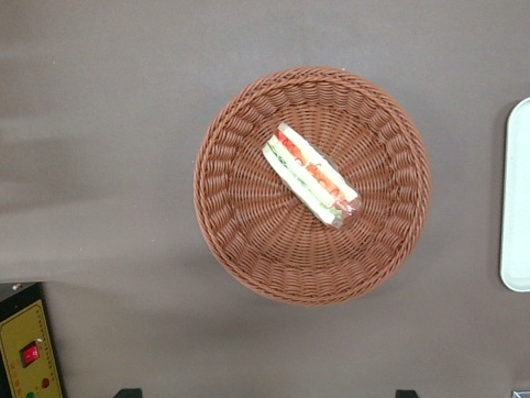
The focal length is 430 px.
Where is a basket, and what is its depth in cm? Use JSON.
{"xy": [295, 260], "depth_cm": 59.4}
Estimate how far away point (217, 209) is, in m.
0.552
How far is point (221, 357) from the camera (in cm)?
64.5
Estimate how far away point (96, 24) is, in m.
0.528
